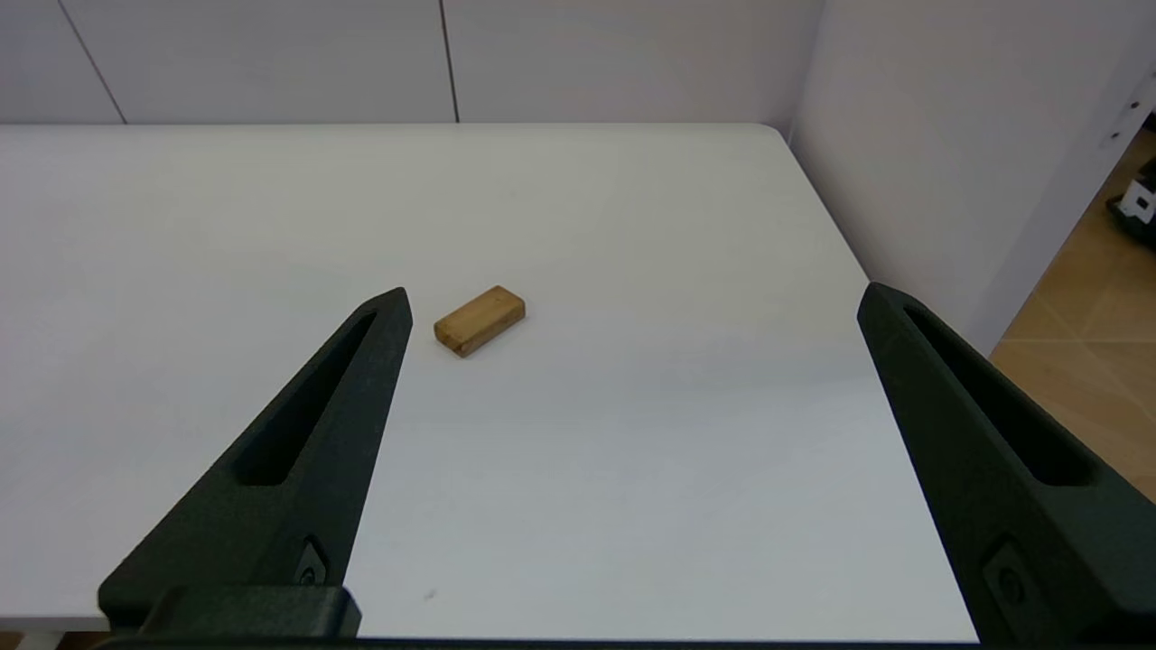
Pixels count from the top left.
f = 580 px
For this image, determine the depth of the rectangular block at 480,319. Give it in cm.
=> 39.6 cm
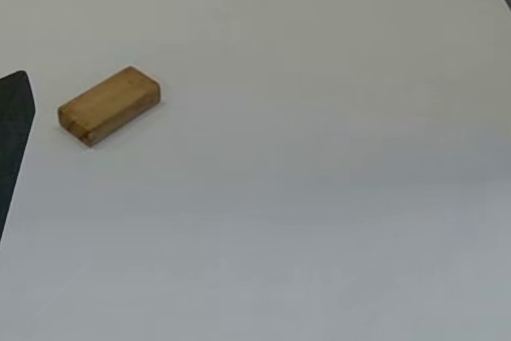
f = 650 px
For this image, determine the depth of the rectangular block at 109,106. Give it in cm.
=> 39.4 cm
